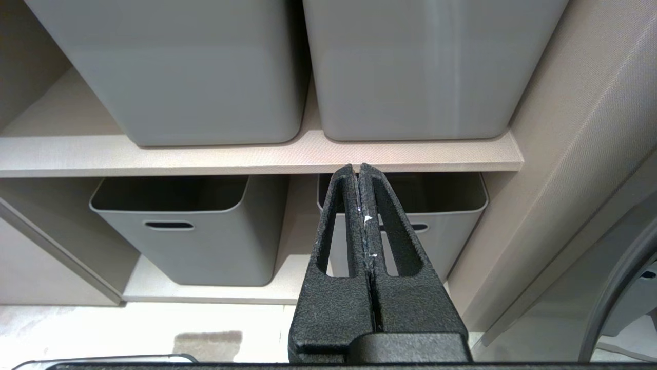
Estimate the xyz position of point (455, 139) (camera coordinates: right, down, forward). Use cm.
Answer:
(15.0, -5.9, 40.0)

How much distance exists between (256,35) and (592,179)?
0.352m

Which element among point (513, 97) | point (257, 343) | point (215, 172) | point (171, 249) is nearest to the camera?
point (513, 97)

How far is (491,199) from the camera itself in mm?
474

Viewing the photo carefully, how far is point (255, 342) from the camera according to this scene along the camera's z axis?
678 millimetres

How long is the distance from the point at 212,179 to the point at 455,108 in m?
0.623

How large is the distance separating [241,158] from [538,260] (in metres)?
0.415

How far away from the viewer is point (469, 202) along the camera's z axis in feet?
1.721

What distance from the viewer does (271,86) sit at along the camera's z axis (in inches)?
13.84

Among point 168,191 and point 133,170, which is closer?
point 133,170

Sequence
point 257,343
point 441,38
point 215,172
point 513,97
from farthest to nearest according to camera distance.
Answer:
point 257,343 → point 215,172 → point 513,97 → point 441,38

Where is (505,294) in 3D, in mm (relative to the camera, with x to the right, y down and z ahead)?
(281, 171, 531)

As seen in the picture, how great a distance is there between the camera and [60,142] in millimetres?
456

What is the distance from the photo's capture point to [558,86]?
318 millimetres

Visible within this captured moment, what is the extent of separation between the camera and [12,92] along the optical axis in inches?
18.86

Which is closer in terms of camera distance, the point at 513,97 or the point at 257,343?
the point at 513,97

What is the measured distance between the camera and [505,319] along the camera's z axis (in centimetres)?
57.5

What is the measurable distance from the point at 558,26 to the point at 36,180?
71.7cm

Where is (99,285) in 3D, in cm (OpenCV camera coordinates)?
(-46.5, 19.5, 65.7)

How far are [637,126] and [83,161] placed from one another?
0.601 metres

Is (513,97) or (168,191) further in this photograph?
(168,191)

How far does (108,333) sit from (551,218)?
84.9cm

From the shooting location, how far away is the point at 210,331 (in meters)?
0.698
